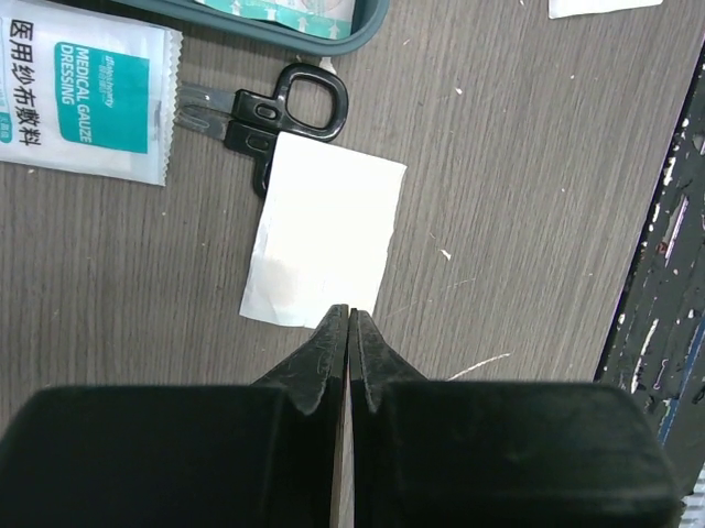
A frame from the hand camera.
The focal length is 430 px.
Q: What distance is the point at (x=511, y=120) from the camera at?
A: 21.2cm
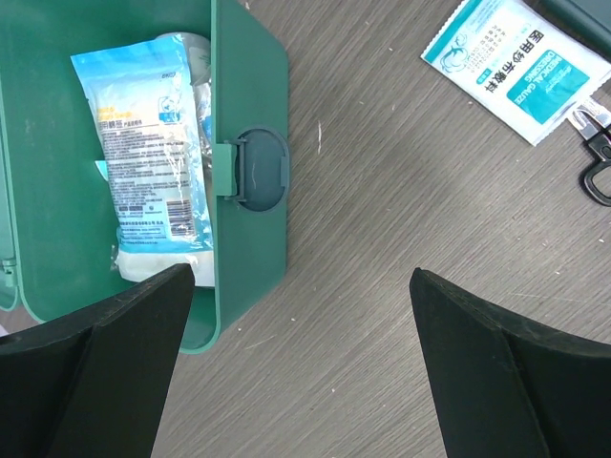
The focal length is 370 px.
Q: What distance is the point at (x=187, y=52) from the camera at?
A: 25.0cm
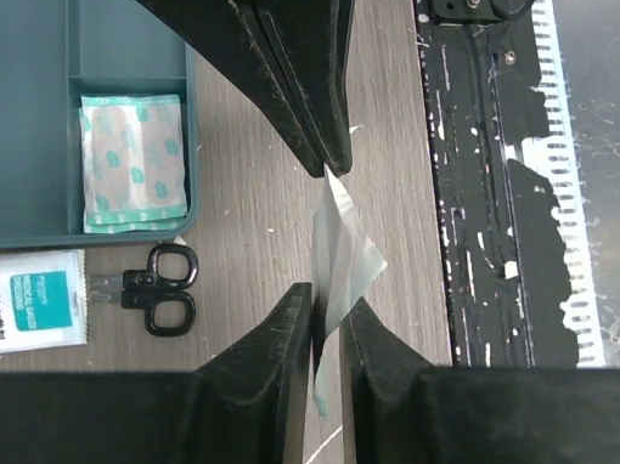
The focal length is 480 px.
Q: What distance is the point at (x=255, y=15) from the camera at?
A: 10.1cm
